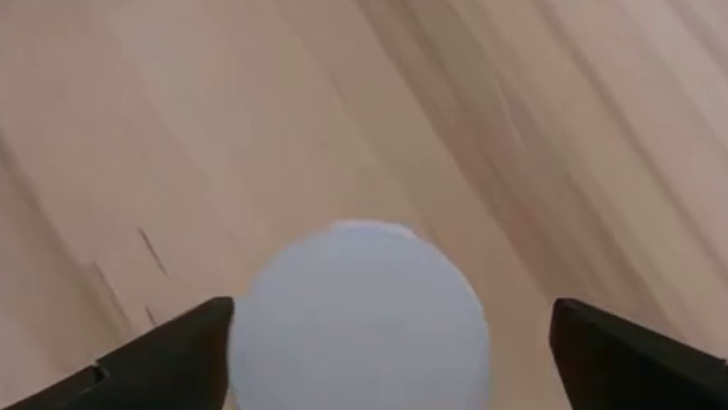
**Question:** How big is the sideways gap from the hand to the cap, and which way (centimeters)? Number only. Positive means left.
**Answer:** 0.8

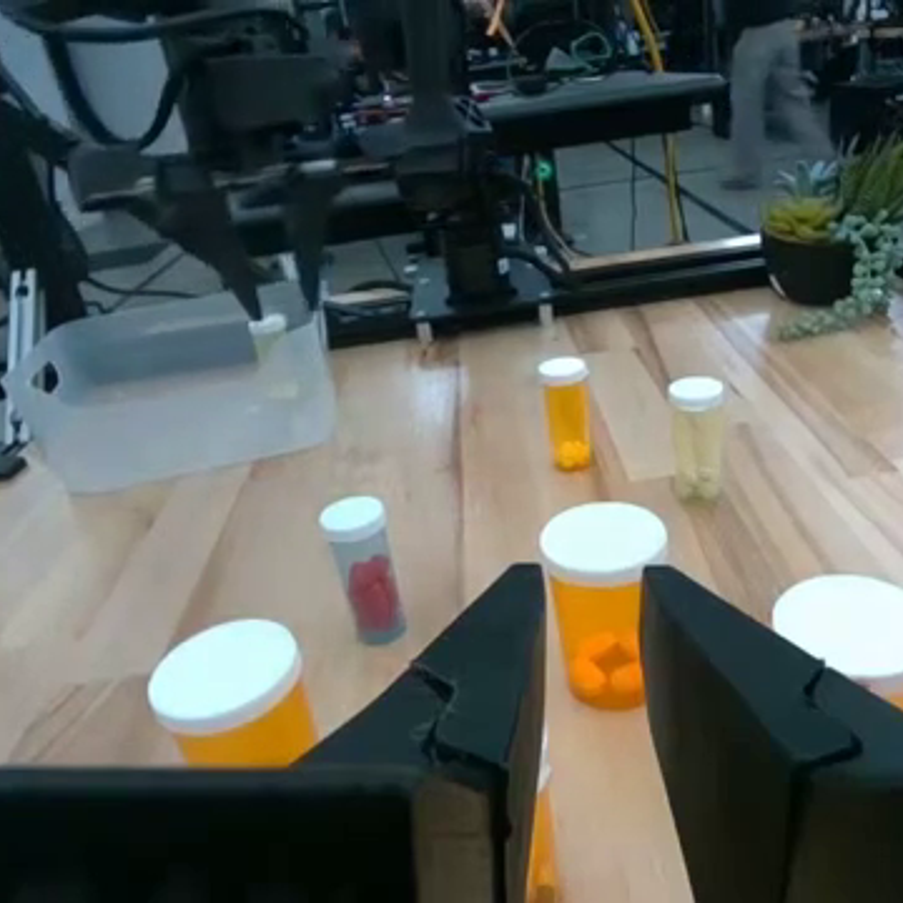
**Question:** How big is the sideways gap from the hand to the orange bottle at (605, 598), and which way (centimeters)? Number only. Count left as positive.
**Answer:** -1.9

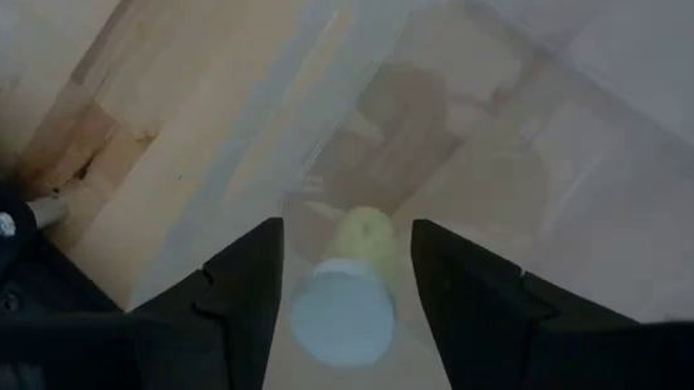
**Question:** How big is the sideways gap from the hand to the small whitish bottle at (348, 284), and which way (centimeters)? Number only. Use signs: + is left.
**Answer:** 0.3

